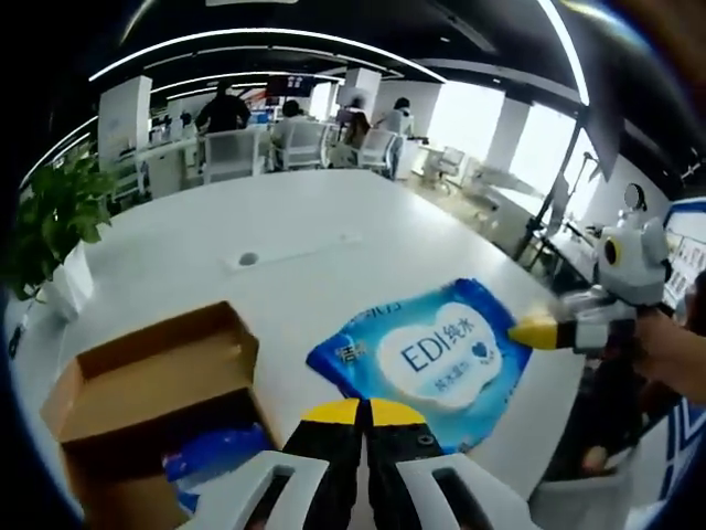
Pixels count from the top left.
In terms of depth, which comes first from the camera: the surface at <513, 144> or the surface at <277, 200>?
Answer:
The surface at <277, 200>.
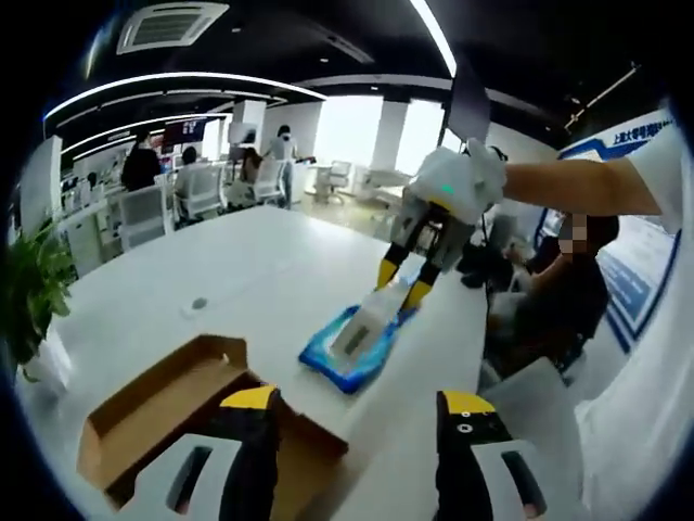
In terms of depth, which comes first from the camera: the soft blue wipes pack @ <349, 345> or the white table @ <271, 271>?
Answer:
The soft blue wipes pack.
